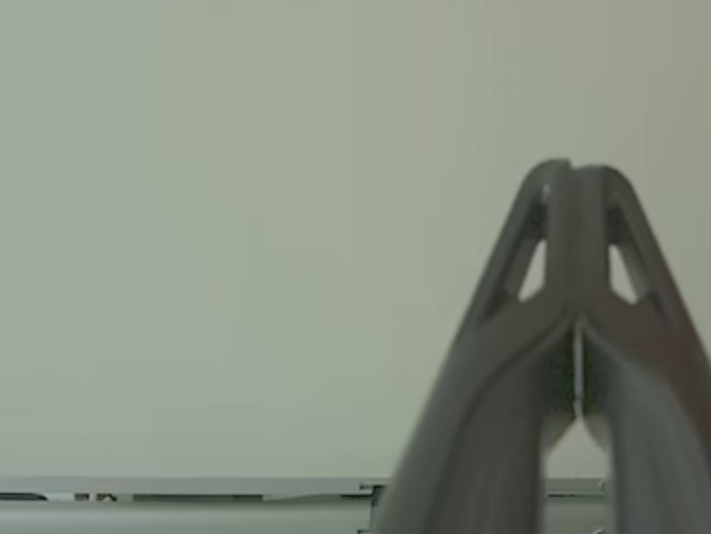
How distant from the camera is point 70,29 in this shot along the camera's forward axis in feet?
2.21

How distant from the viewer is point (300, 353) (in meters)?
0.87

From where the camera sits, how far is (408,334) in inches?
33.56

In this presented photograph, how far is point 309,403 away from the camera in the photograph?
0.91 metres

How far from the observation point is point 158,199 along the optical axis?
76.6 cm

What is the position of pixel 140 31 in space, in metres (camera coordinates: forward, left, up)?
(0.673, 0.158, 0.176)

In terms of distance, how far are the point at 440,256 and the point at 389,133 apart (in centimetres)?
13.4

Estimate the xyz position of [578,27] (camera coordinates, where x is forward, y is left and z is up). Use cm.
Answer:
(64.3, -17.1, 18.4)

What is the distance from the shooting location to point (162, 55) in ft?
2.25

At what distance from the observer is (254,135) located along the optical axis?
725mm

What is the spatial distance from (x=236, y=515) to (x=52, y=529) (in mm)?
154

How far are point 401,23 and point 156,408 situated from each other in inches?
18.22

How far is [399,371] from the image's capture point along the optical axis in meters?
0.88

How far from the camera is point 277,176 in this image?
74.9 cm

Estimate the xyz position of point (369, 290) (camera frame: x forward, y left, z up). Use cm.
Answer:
(82.1, -1.5, -2.0)
